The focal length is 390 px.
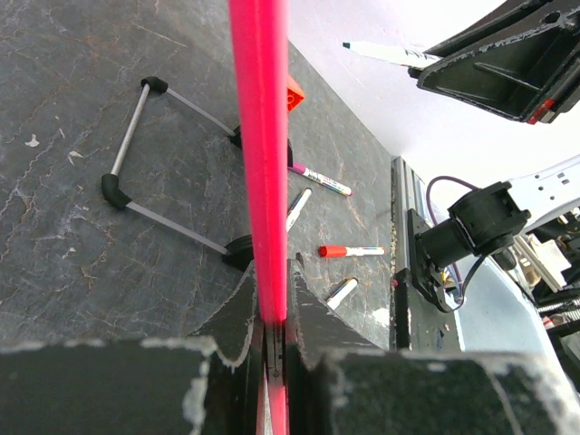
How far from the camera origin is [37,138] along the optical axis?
24.0cm

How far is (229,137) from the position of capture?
15.76 inches

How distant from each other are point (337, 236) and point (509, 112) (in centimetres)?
22.9

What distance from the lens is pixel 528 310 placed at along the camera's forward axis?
0.970 m

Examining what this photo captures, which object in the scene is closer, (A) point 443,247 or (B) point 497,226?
(B) point 497,226

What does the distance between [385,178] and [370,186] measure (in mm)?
96

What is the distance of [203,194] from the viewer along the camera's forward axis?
12.82 inches

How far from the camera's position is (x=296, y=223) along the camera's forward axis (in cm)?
40.9

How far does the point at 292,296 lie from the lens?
0.340ft

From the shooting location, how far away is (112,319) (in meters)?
0.215

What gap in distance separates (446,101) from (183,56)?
0.569 meters

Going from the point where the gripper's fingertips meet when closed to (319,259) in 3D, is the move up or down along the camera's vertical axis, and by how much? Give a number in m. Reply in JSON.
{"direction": "down", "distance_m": 0.024}

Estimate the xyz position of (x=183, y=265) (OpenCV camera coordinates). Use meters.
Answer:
(-0.074, 0.033, 0.271)

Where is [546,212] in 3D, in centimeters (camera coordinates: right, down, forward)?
(33.3, -0.6, 51.2)

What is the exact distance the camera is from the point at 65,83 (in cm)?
27.9

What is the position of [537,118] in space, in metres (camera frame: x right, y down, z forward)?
(0.173, -0.069, 0.275)

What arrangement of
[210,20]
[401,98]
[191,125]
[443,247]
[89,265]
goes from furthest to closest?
[401,98] → [443,247] → [210,20] → [191,125] → [89,265]

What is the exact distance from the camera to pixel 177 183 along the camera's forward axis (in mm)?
309

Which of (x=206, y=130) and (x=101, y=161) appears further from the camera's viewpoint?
(x=206, y=130)

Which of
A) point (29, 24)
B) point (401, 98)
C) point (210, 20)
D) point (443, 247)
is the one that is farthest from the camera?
point (401, 98)

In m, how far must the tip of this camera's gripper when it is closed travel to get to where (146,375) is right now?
0.117

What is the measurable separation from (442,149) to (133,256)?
2.508ft

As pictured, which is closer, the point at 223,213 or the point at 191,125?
the point at 223,213

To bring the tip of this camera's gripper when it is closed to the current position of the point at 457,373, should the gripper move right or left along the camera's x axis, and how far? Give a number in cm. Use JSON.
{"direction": "right", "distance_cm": 1.9}

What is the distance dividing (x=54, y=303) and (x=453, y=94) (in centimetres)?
27.5

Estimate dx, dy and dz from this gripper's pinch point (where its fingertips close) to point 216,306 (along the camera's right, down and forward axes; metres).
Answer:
(-0.047, 0.043, 0.125)

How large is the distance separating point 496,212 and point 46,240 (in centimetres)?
52.3
